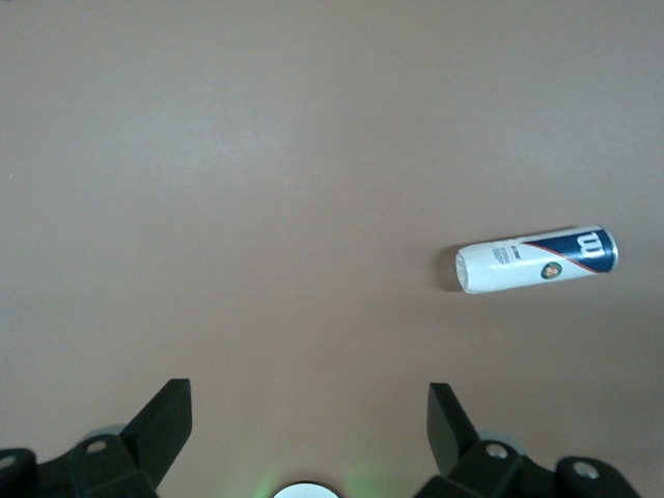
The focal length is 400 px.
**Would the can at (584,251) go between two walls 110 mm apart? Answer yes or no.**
Yes

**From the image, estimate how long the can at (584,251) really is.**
The estimate for the length of the can at (584,251) is 224 mm.

